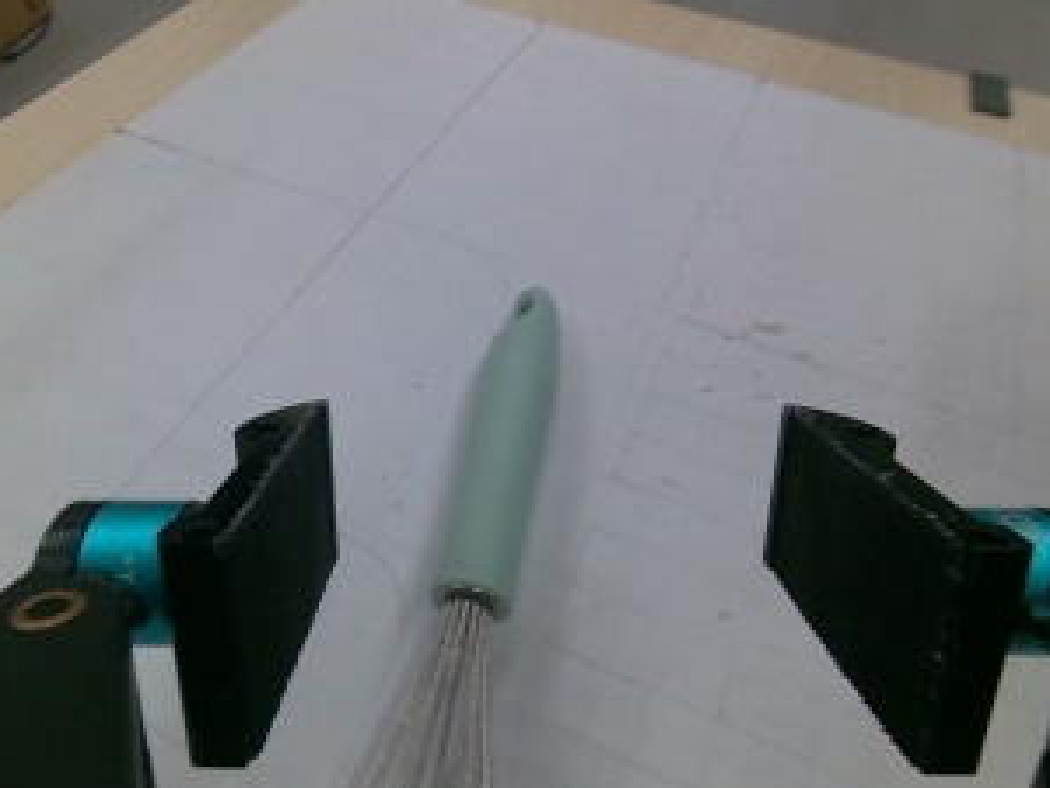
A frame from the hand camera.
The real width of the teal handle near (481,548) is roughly 2.2 cm.
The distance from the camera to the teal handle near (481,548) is 19.3 cm.
